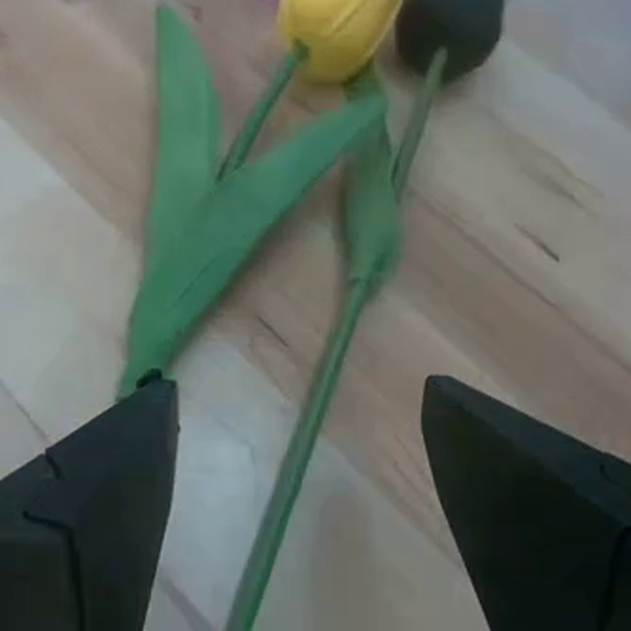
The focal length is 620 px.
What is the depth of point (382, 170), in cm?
17.1
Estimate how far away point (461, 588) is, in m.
0.125
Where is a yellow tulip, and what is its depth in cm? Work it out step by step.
Location: (341, 0)
Endpoints: (278, 17), (393, 17)
Apparent span = 393 - 278 = 115 px
Actual span ≈ 3.6 cm
Depth = focal length * actual span / apparent span = 620 * 3.6 / 115 = 19.4 cm
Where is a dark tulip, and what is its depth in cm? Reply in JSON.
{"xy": [450, 17], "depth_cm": 19.4}
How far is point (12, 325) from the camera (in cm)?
13.5
